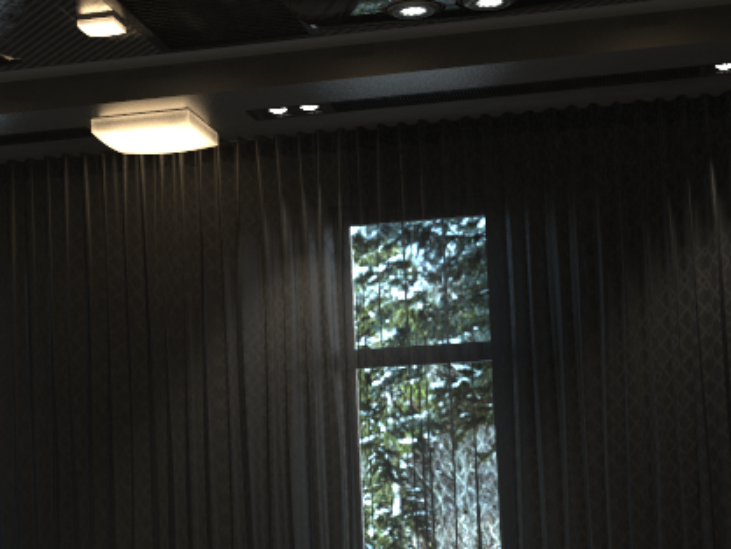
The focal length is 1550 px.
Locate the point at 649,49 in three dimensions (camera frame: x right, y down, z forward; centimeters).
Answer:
(124, -98, 698)

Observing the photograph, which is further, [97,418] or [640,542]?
[97,418]

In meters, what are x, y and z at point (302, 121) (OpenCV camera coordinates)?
(-0.32, -0.76, 7.92)

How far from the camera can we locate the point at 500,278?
7.71 meters

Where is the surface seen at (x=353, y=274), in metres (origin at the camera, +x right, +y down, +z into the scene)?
(-0.06, 0.00, 7.85)

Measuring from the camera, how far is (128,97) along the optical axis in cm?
738

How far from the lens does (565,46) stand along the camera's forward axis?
276 inches

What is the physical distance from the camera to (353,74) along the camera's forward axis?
7.19 m

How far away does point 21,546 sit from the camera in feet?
26.0

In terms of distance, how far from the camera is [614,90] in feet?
25.0

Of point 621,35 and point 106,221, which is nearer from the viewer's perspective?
point 621,35

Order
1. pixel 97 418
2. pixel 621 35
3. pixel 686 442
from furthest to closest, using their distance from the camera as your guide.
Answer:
pixel 97 418, pixel 686 442, pixel 621 35

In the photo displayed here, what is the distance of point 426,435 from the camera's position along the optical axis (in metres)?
7.75

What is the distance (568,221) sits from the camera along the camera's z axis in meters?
7.70

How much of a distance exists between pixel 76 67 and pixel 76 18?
0.72 meters

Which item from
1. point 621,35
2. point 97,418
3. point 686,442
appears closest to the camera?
point 621,35

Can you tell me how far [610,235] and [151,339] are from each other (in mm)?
2361

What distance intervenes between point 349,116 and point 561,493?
215 centimetres

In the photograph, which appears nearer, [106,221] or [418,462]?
[418,462]

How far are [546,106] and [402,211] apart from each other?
0.88 metres

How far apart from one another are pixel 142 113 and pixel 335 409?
1.73m

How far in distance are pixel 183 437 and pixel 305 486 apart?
2.32ft

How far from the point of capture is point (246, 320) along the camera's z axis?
7.86 meters
